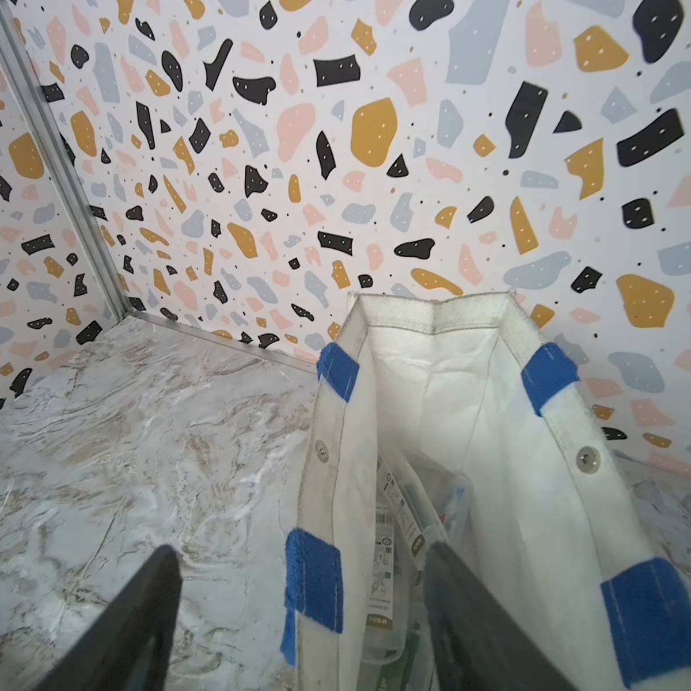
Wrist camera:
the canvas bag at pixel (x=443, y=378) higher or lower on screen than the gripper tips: higher
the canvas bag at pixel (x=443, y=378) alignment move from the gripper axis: 0.13 m right, then 0.10 m down
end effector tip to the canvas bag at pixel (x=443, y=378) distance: 0.30 m
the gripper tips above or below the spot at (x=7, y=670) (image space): above
